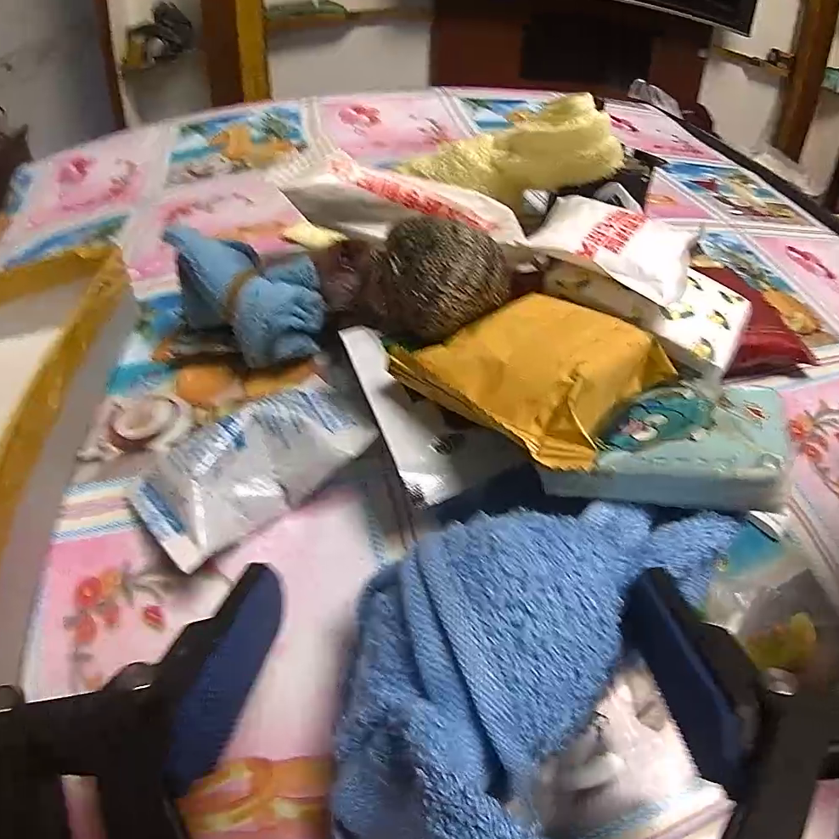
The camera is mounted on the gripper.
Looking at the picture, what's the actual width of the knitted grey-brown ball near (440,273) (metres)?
0.042
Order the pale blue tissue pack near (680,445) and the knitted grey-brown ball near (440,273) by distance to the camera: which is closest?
pale blue tissue pack
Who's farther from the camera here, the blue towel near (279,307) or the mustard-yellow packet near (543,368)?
blue towel
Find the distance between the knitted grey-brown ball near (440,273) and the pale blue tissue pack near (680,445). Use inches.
3.4
